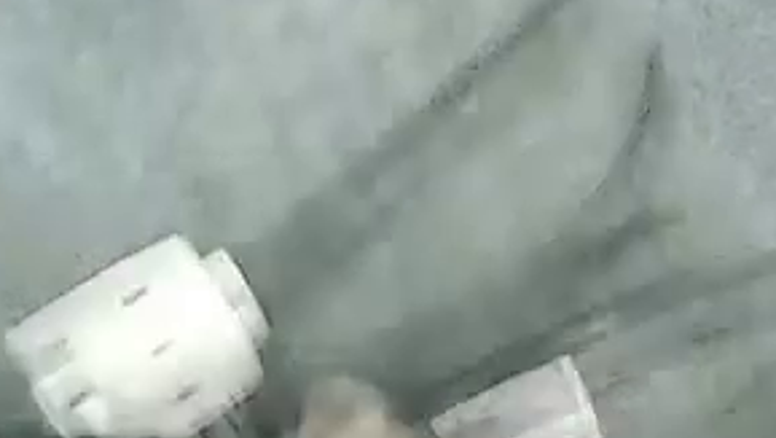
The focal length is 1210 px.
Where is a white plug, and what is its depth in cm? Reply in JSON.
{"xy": [149, 350], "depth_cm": 27.3}
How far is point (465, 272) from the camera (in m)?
0.314
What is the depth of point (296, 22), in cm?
30.8
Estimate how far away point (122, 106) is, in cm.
29.8
